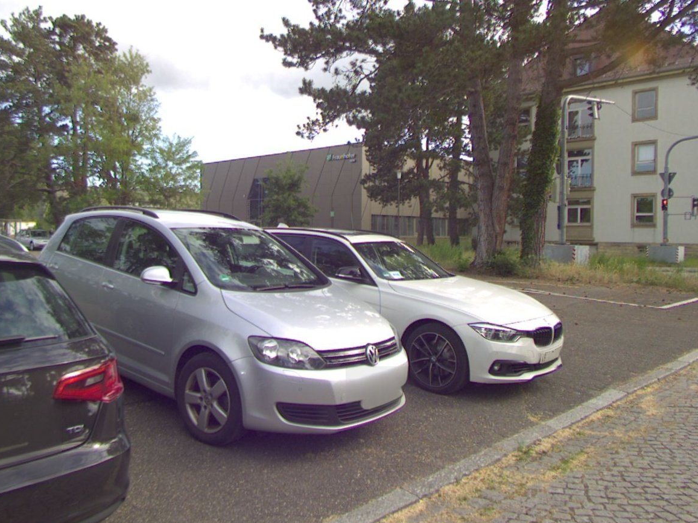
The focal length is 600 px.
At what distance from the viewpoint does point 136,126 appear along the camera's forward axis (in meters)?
41.4

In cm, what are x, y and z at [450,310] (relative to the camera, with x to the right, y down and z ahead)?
(93, 44, 588)

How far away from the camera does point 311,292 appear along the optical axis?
4.66m

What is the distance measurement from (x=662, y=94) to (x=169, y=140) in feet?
109

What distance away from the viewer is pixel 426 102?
14546 millimetres

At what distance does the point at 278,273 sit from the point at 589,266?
55.3 ft

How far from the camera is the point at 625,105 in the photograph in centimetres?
4423

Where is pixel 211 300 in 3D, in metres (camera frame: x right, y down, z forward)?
(-1.00, 0.27, 4.25)

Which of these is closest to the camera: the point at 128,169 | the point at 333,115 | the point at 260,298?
the point at 260,298

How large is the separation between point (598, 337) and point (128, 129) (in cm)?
4105

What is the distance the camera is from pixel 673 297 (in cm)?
1484

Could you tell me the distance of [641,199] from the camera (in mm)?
46785

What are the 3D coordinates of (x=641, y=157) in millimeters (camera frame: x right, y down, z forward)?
(19519, -6904, 44000)

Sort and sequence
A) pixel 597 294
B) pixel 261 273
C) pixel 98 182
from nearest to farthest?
1. pixel 261 273
2. pixel 597 294
3. pixel 98 182

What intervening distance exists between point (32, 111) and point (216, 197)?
34.3 metres

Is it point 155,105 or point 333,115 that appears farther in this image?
point 155,105

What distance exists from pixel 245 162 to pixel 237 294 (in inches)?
2687

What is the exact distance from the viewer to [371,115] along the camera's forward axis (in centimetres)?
1600

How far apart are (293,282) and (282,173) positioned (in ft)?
146

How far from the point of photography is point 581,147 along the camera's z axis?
49.3m

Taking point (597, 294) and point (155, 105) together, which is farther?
point (155, 105)

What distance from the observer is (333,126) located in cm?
1978

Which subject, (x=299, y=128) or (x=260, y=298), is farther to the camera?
(x=299, y=128)
